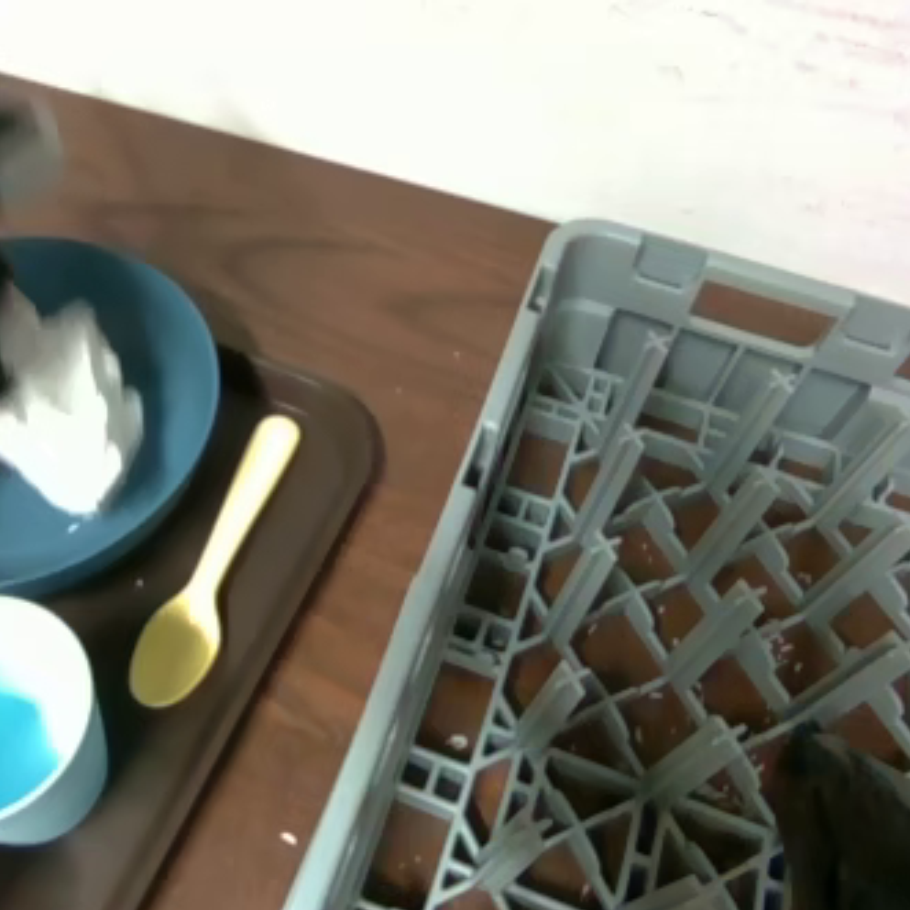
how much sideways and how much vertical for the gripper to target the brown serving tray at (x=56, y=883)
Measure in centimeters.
left: 11.5 and down: 20.4
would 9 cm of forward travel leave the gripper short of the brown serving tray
yes
